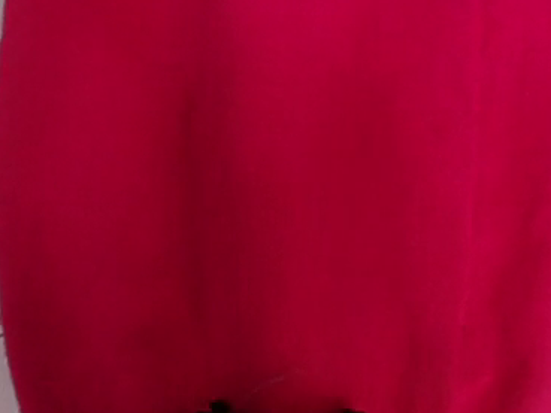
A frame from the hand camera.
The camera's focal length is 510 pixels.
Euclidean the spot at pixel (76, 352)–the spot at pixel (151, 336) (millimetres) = 16
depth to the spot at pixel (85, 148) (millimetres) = 88
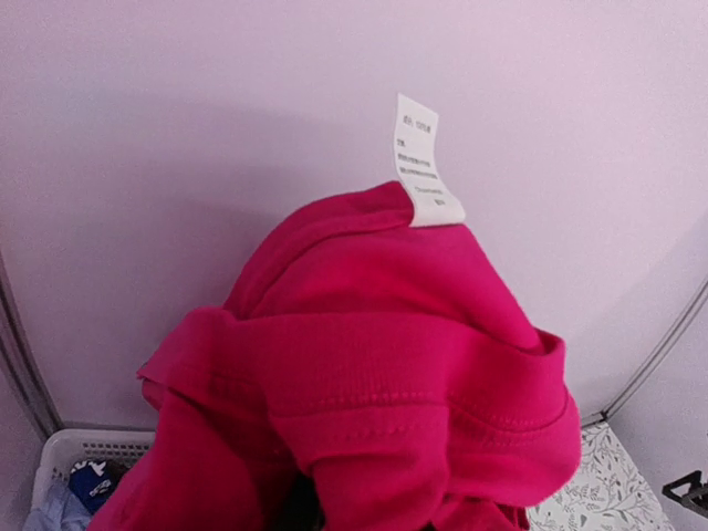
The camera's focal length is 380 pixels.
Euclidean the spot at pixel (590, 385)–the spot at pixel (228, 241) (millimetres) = 761
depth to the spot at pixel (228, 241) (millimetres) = 292
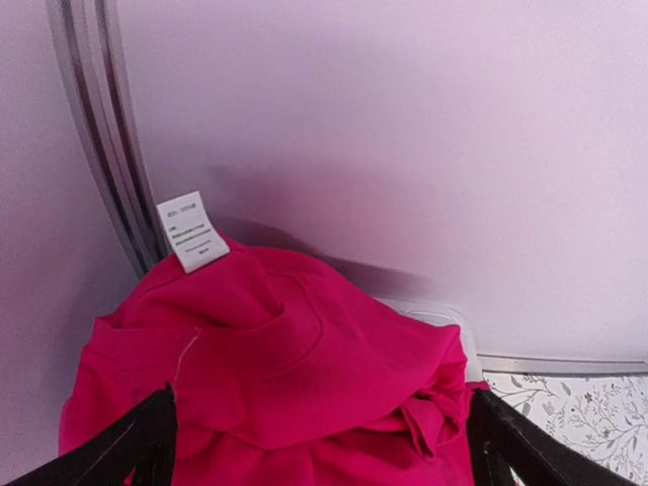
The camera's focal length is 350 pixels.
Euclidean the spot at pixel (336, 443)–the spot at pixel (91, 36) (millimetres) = 274
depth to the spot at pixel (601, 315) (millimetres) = 340
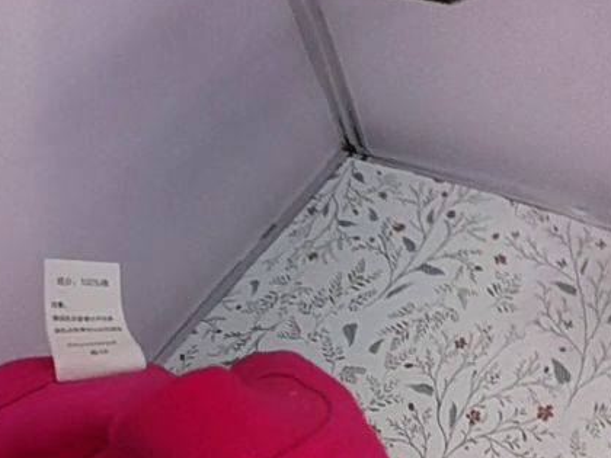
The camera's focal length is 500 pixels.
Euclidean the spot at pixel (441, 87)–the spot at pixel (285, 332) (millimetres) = 398
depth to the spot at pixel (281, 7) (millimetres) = 671
